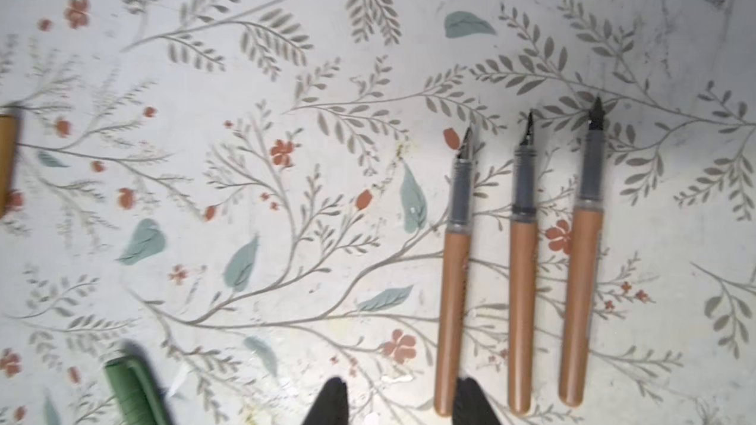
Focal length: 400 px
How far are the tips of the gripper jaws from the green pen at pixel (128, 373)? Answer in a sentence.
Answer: It's 19.8cm.
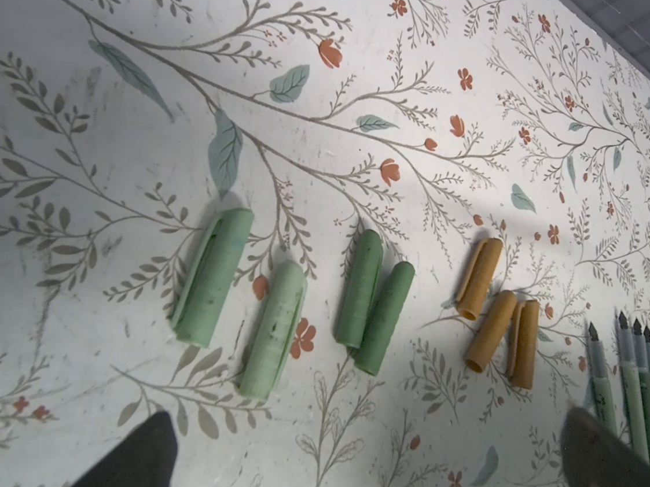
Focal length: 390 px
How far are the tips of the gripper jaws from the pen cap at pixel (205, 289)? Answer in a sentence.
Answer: It's 9.5cm.
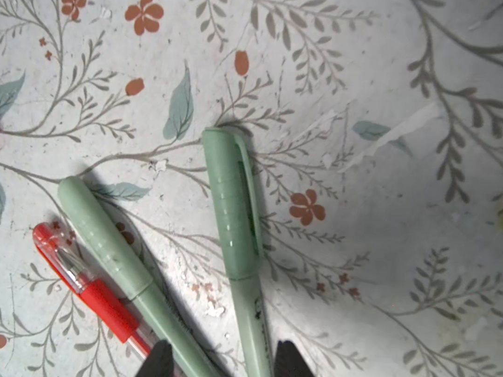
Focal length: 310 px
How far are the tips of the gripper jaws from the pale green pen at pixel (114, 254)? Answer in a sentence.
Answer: It's 6.8cm.
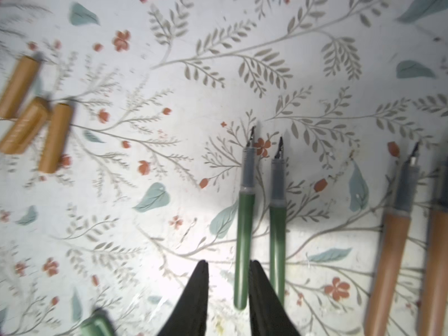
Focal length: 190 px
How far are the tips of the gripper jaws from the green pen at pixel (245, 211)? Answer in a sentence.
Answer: It's 4.4cm.
